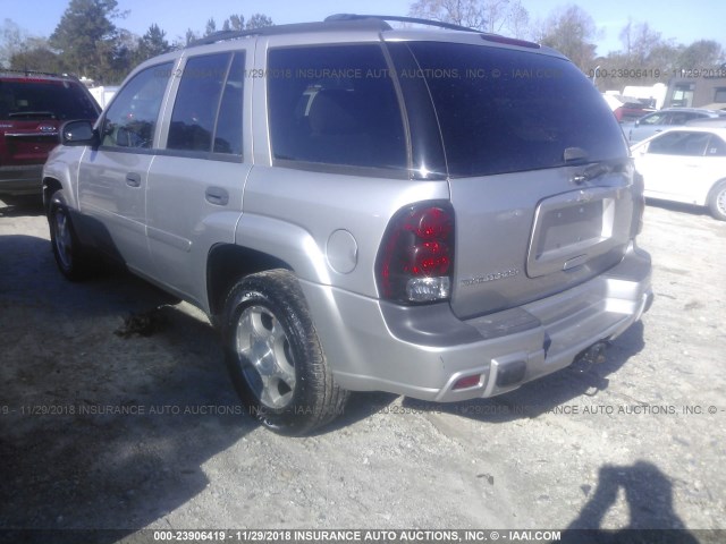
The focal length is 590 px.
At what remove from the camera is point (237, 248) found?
3025 millimetres

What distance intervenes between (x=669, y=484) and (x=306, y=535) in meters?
1.71

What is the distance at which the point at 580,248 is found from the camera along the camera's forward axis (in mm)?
2883

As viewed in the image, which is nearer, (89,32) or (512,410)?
(512,410)

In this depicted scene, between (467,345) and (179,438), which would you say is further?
(179,438)

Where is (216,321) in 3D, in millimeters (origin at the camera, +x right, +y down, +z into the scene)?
(-854, 287, 3416)

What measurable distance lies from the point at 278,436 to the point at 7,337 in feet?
7.85

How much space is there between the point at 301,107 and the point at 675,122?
16582 mm

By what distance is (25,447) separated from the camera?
9.57ft

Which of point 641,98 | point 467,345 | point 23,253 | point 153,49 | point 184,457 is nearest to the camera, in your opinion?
point 467,345

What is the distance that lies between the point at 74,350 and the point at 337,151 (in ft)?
8.39

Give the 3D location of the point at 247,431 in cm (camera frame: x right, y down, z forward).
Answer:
(-61, 85, 312)

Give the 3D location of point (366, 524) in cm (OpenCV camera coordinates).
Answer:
(2, 107, 249)

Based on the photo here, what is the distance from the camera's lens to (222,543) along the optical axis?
93.4 inches

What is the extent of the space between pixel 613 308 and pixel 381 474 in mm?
1456

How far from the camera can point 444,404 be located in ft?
11.2

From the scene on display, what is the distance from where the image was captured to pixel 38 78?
7.89 m

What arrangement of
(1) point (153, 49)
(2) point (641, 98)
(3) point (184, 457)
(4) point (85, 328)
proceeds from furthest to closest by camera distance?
1. (1) point (153, 49)
2. (2) point (641, 98)
3. (4) point (85, 328)
4. (3) point (184, 457)

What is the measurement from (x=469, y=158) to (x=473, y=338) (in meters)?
0.73

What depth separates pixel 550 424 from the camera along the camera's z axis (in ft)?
10.6

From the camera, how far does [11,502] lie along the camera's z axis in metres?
2.53

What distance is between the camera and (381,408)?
11.1 feet

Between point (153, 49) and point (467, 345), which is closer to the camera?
point (467, 345)
